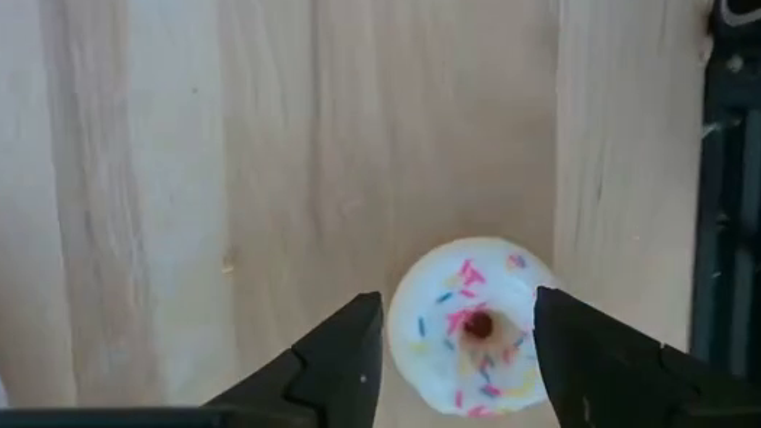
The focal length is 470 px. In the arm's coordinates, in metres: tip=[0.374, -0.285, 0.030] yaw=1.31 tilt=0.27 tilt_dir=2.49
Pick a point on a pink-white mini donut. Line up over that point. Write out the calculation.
Pink-white mini donut: pixel (468, 330)
Going straight down, the gripper lands at: (442, 284)
Error right in the image ~ 0.007 m
Error up in the image ~ -0.012 m
Image right, in the arm's axes = (cos(yaw), sin(yaw)) = (cos(1.31), sin(1.31)) = (0.258, 0.966)
Image up, in the arm's axes = (-sin(yaw), cos(yaw)) = (-0.966, 0.258)
Move = error right * image right + error up * image up = 0.007 * (0.258, 0.966) + (-0.012) * (-0.966, 0.258) = (0.013, 0.004) m
Target = tip + move = (0.374, -0.285) + (0.013, 0.004) = (0.387, -0.281) m
Distance to move = sqrt(0.013**2 + 0.004**2) = 0.014 m
Lined up already (within 0.02 m)? 0.014 < 0.02, so yes
